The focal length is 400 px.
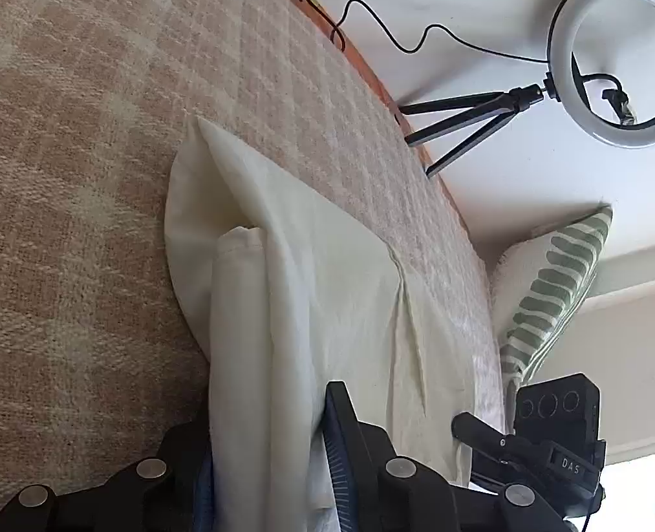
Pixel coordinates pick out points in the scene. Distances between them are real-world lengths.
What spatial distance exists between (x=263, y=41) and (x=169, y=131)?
12.5 centimetres

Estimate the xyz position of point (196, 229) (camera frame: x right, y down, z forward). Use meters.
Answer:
(-0.040, -0.011, 0.117)

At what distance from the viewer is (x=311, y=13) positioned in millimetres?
326

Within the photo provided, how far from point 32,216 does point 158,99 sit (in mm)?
69

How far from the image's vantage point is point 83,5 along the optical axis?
0.337ft

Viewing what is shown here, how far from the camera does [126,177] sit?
0.108 metres

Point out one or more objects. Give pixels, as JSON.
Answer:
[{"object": "white garment", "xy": [324, 276]}]

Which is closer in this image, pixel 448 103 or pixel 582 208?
pixel 448 103

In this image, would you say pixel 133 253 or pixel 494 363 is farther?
pixel 494 363

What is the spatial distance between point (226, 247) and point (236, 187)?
22mm

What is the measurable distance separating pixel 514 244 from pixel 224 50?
37.05 inches

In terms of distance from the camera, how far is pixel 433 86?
50.4 centimetres

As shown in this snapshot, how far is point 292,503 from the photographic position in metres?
0.081

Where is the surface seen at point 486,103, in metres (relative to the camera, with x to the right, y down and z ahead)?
(0.208, -0.208, 0.452)

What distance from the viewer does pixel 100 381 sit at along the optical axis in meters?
0.084

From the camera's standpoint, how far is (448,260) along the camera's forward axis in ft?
1.622

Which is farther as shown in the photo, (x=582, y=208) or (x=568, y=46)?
(x=582, y=208)

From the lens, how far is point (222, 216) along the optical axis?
0.119 meters
